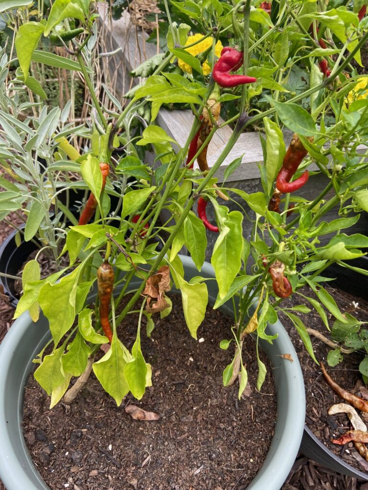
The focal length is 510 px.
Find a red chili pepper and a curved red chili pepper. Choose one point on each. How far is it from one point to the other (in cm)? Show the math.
Red chili pepper: at (105, 296), depth ≈ 61.1 cm
Curved red chili pepper: at (292, 167), depth ≈ 56.1 cm
Gap in the image plane ≈ 25.9 cm
Depth gap = 61.1 - 56.1 = 5.0 cm
Total distance = √(gap in the image plane² + depth gap²) = √(25.9² + 5.0²) = 26.4 cm
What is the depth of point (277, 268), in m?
0.545
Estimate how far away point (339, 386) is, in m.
0.840
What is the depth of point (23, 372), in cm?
74.5
